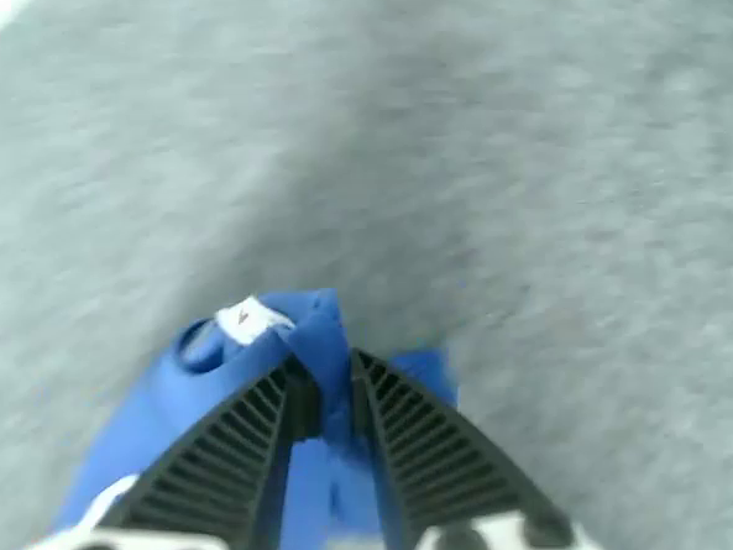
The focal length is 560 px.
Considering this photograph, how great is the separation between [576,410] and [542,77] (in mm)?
145

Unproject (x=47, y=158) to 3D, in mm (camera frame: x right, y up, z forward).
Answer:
(-160, 58, 281)

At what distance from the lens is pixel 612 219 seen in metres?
0.238

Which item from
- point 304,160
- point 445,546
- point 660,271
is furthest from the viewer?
point 304,160

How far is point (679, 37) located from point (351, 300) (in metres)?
0.181

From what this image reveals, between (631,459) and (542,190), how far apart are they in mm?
118

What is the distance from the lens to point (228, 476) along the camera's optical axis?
0.091m

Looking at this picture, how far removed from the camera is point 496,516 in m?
0.080

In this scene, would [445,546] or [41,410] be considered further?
[41,410]

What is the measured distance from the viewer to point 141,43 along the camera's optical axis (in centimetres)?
27.6

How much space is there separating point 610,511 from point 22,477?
0.890 feet

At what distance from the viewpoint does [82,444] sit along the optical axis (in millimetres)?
269

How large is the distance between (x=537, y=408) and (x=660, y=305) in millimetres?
67

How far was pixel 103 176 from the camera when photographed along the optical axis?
275 millimetres

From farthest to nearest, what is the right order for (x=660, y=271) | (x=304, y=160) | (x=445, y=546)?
(x=304, y=160) → (x=660, y=271) → (x=445, y=546)

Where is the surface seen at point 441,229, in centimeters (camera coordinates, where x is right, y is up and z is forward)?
(3.4, 2.0, 24.9)

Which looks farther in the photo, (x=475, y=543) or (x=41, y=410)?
(x=41, y=410)

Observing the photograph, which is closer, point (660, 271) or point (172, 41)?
point (660, 271)

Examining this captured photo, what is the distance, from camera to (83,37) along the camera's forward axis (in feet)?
0.924

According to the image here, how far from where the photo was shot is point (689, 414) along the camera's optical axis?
230 millimetres

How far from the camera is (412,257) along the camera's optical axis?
0.822 feet

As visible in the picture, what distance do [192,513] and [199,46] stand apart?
24.6 centimetres

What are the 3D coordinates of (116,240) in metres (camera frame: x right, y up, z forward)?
(-0.122, 0.017, 0.272)
